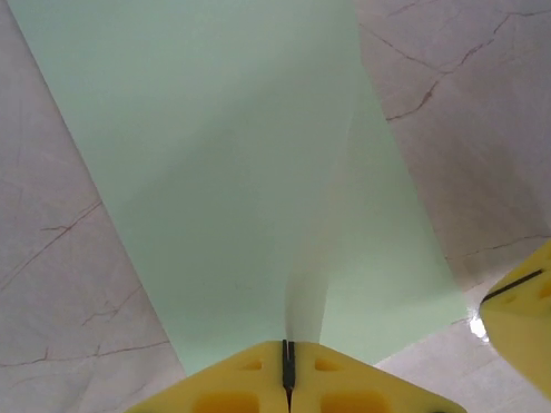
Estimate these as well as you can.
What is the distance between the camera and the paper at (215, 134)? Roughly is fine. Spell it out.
one hundred forty millimetres
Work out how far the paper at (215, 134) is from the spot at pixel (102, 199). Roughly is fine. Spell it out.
forty millimetres
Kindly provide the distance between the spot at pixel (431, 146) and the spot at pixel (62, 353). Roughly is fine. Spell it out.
one hundred thirty-seven millimetres
